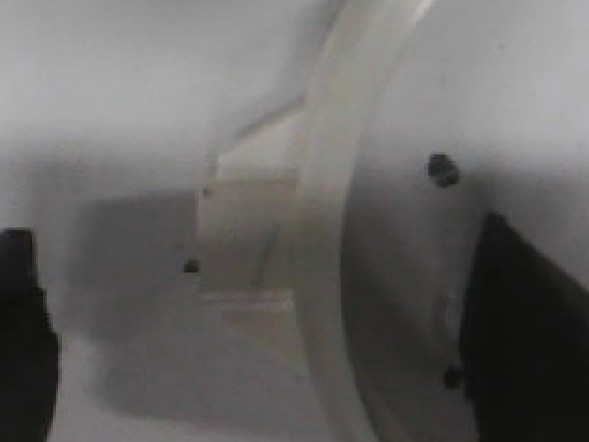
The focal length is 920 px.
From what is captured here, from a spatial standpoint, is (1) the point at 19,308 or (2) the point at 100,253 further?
(2) the point at 100,253

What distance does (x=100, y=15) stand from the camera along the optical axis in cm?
12.1

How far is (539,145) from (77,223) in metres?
0.07

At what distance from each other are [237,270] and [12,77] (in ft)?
0.13

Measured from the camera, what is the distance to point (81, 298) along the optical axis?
134 millimetres

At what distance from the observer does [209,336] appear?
13.6 cm

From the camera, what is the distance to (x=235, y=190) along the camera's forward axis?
12.5 centimetres

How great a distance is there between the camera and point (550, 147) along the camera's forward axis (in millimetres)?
129

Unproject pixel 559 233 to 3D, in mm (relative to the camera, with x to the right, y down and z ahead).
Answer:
(38, 2, 133)

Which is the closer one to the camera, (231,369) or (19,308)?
(19,308)

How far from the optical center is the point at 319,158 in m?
0.12

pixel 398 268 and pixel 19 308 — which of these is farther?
pixel 398 268

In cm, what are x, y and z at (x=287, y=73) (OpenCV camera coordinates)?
(-0.1, -2.0, 12.4)

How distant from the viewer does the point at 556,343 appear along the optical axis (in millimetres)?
100

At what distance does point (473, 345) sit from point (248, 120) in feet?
0.14

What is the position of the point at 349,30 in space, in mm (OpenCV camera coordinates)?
(7, -25, 119)

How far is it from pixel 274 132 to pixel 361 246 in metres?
0.02

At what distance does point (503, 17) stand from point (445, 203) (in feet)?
0.09

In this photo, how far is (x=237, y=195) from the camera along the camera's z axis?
0.12 m

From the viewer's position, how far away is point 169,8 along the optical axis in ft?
0.40

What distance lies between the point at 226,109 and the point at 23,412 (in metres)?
0.05
